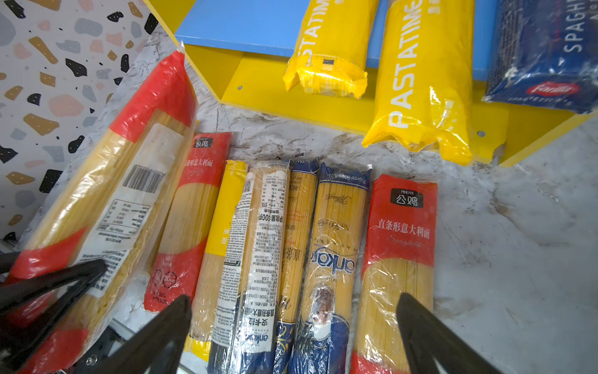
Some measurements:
the point at [440, 180] distance to camera - 0.307 m.
depth to the point at [308, 183] - 0.321 m.
estimated depth of the point at [371, 349] - 0.238 m.
the point at [371, 349] ↔ the point at [51, 275] distance - 0.306 m.
the point at [51, 275] distance from lens - 0.161 m.
camera-to-point at [96, 31] distance - 0.540 m.
range the point at [513, 40] to the point at [203, 171] - 0.392 m.
